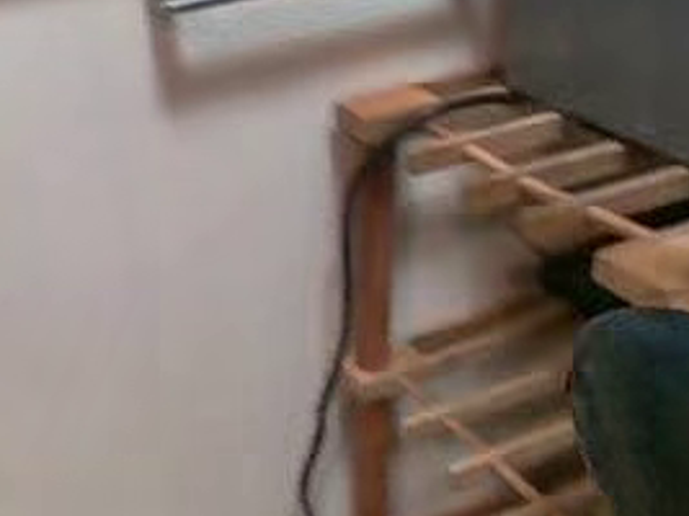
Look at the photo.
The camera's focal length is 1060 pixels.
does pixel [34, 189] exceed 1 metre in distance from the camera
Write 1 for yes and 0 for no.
0
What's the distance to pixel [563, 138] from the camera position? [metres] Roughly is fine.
0.59 metres
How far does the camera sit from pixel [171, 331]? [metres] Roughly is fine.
0.63 metres
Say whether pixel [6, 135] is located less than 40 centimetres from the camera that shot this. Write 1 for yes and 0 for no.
0
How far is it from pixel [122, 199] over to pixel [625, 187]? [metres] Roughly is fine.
0.26 metres
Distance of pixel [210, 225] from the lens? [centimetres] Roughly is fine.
61 centimetres
